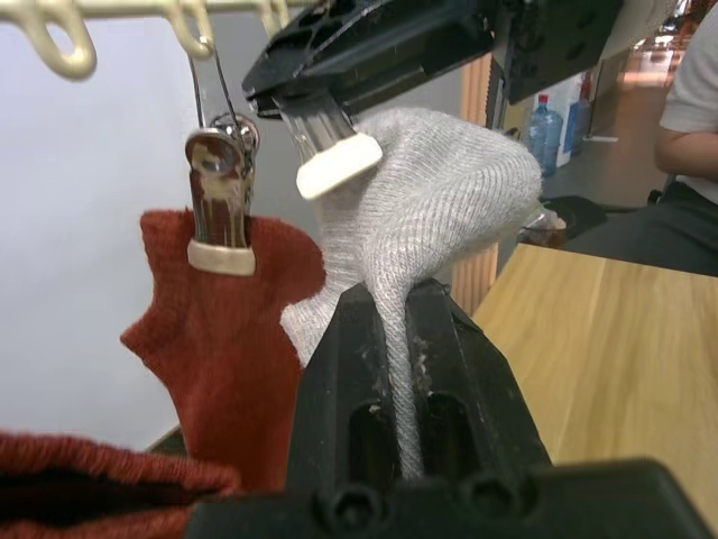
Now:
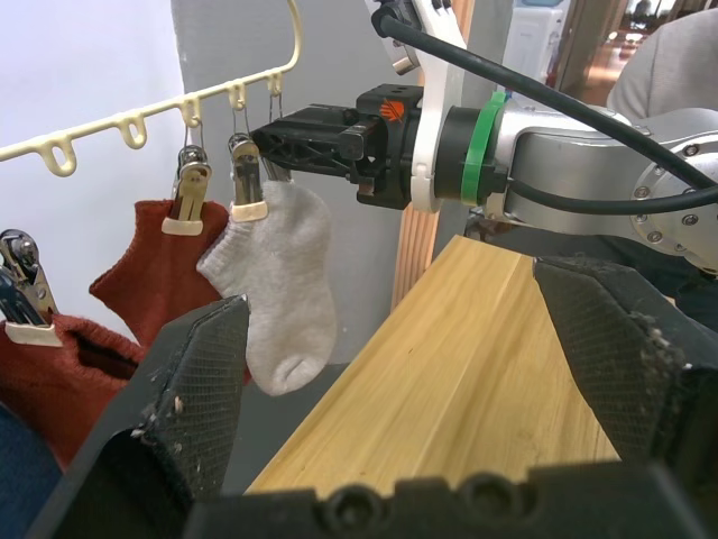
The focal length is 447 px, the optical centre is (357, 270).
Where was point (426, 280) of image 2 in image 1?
[494, 298]
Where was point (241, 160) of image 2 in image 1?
moved
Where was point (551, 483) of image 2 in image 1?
on the gripper
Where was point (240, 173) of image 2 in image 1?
moved
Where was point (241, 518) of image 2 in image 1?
on the gripper
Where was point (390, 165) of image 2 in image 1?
moved
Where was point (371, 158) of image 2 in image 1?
moved
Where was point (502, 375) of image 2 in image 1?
[620, 414]
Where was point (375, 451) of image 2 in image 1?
hidden
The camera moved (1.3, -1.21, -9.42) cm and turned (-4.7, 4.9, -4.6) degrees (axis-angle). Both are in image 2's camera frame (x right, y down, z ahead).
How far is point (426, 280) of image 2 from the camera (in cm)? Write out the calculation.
Match in image 1: (494, 298)
Lens distortion: small
Corrected for the turn = (494, 298) rotated by (4.7, -4.9, 4.6) degrees = (452, 270)
Disparity in x = 452 - 426 = 26 px
Pixels from centre = 452 - 357 = 95 px
Depth = (focal length · move right - pixels from centre · move ahead) / disparity = (447 · 1.3 - 95 · (-9.42)) / 26 = (581.1 - (-894.9)) / 26 = 1476 / 26 = 56.8 cm
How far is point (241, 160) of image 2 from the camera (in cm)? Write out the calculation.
Match in image 1: it moved, so can't triangulate
Estimated depth ≈ 22.6 cm
